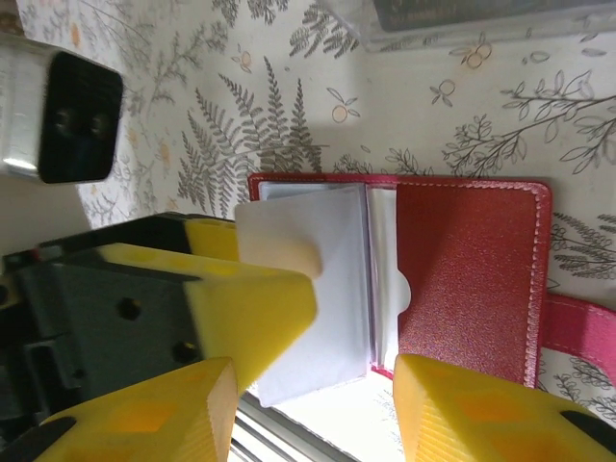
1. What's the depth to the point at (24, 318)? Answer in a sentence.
The camera is 113 mm from the point at (24, 318).
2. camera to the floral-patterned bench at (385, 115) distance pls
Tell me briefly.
Roughly 161 mm.
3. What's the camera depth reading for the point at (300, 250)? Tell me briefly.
Estimated at 160 mm.
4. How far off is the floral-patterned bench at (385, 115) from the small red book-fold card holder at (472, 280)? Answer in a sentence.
That's roughly 76 mm.
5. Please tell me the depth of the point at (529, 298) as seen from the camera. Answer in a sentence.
I'd estimate 130 mm.
